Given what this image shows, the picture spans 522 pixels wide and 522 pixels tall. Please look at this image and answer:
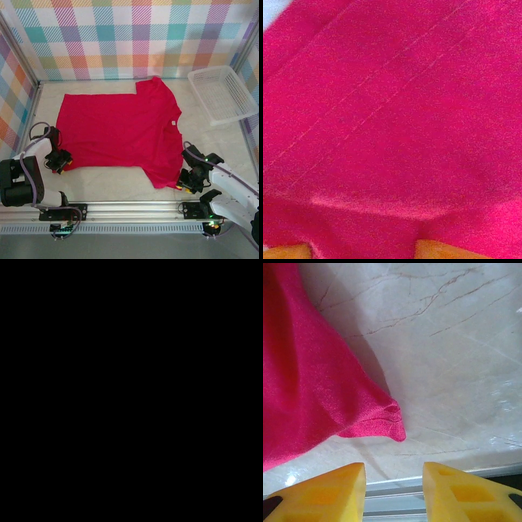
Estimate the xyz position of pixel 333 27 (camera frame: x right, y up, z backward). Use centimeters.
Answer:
(-1.3, 2.2, -6.2)

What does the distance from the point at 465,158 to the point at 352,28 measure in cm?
4.4

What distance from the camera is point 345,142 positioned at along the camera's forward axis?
7.1 cm

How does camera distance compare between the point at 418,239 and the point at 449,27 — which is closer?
the point at 449,27

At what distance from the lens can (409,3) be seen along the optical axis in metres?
0.063

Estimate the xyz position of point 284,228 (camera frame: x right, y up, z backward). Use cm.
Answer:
(-3.2, -2.9, -7.9)

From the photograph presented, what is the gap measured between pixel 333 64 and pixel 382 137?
0.022m

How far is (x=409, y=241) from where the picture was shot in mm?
89

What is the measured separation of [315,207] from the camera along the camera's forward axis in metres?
0.079

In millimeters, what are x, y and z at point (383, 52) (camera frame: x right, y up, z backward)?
(-2, 17, -66)

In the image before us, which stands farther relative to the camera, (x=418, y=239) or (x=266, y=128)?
(x=418, y=239)

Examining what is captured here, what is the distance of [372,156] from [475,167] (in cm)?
2.8

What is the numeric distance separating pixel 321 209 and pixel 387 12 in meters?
0.055

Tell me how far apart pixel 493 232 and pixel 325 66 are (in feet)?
0.235

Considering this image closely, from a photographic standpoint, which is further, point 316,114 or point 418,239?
point 418,239

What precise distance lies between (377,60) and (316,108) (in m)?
0.018

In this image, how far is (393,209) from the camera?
0.268ft

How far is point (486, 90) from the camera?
0.074 m

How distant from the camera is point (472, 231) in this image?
0.090 metres

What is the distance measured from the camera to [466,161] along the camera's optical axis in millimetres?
79

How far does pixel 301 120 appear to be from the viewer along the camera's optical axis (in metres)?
0.067
